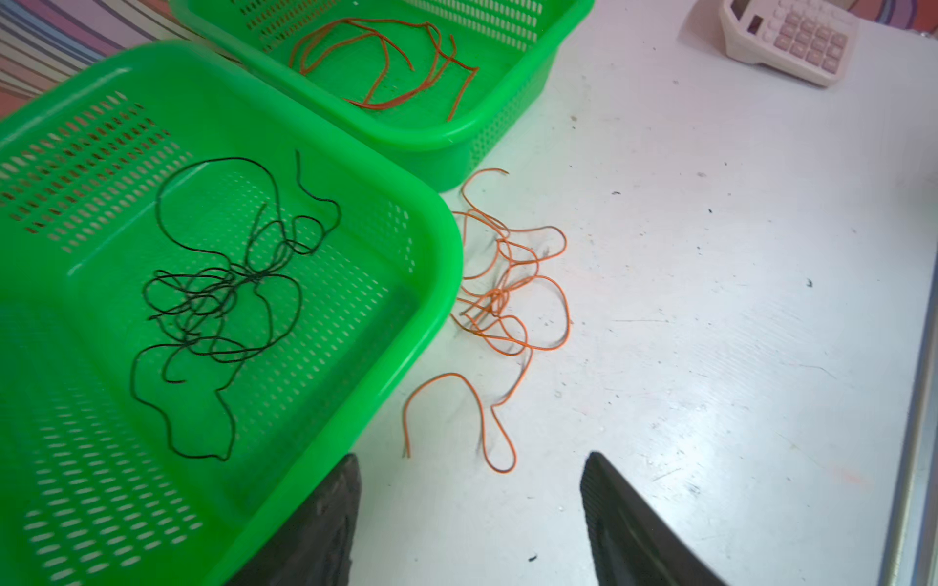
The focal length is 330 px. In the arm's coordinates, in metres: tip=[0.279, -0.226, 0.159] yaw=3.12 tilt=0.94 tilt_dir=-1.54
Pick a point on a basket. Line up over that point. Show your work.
Basket: at (122, 513)
Where the gripper would land: (483, 471)
Error right in the picture ~ -0.209 m
Error up in the picture ~ -0.018 m
Picture right, in the arm's axes = (cos(yaw), sin(yaw)) = (cos(3.12), sin(3.12)) = (-1.000, 0.022)
Picture up, in the arm's axes = (-sin(yaw), cos(yaw)) = (-0.022, -1.000)
Move = error right * picture right + error up * picture up = -0.209 * (-1.000, 0.022) + (-0.018) * (-0.022, -1.000) = (0.209, 0.013) m
Target = tip + move = (0.279, -0.226) + (0.209, 0.013) = (0.488, -0.213) m
Length of the move = sqrt(0.209**2 + 0.013**2) = 0.209 m
Lined up already (within 0.02 m)? 0.209 >= 0.02, so no
